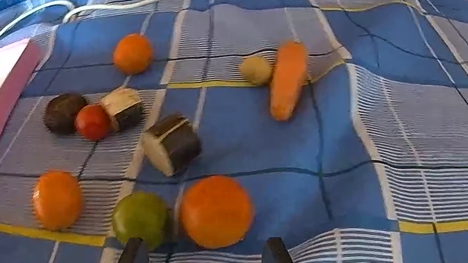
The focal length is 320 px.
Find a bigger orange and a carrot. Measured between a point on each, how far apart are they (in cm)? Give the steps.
Bigger orange: pixel (215, 210), depth: about 15.9 cm
Carrot: pixel (290, 65), depth: about 24.6 cm
Offset across the image: about 12.1 cm
Depth offset = 24.6 - 15.9 = 8.7 cm
Straight-line distance = sqrt(offset across the image^2 + depth offset^2) = sqrt(12.1^2 + 8.7^2) = 14.9 cm
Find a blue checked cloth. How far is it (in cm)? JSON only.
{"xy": [438, 175], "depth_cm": 18.0}
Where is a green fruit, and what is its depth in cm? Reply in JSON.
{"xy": [140, 215], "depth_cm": 16.5}
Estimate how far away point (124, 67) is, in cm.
28.9
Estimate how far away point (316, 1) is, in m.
0.360
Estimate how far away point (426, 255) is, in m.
0.147
